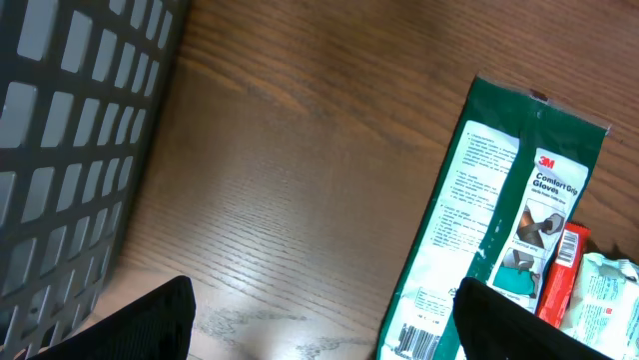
Must the packet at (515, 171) travel right to line up horizontally with the gripper, which stays where it is?

nope

With the grey basket at (87, 54) as the goal, is the required motion of the packet to the left or to the right in the image?

left

If the robot picked up the packet and carried it over to the grey basket at (87, 54), would it move up or down in the image?

up

Does sliding the grey basket at (87, 54) across to the packet bring it closer to the camera or take it farther from the camera?

farther

